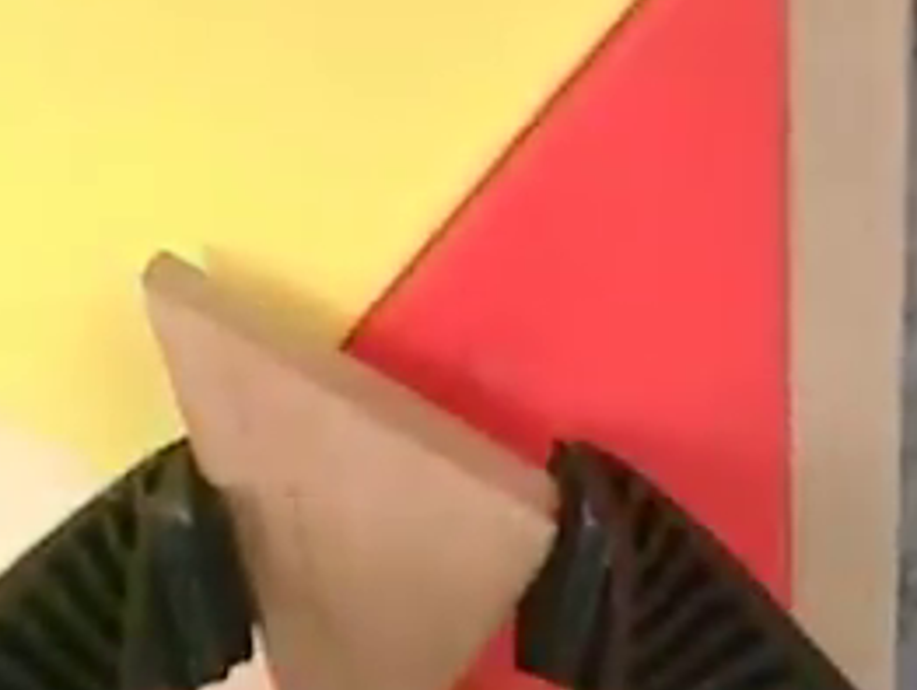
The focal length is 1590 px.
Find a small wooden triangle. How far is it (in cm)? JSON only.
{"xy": [400, 527], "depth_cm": 12.3}
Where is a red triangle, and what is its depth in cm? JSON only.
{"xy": [600, 299], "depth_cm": 13.5}
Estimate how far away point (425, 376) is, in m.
0.136
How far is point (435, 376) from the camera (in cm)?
13.6
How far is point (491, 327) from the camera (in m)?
0.135
